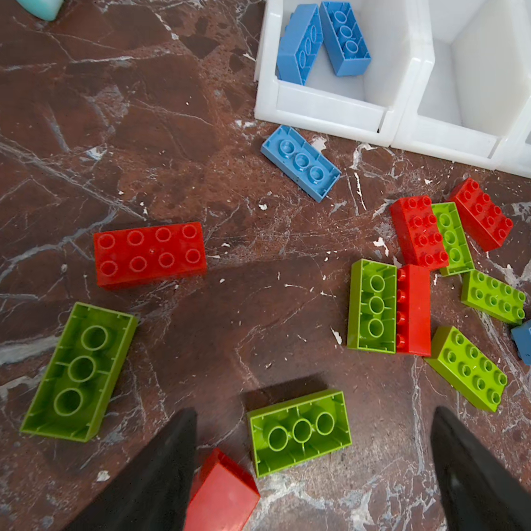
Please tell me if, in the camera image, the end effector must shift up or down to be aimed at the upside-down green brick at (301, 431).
Go down.
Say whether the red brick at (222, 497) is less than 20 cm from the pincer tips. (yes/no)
Yes.
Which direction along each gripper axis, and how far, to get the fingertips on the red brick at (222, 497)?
The gripper should go 4.8 cm left, 10.4 cm down and 3.7 cm forward.
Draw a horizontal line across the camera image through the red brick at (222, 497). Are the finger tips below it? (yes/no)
No.
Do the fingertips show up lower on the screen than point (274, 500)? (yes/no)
No.
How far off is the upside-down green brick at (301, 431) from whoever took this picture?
I'd say 20.8 cm.
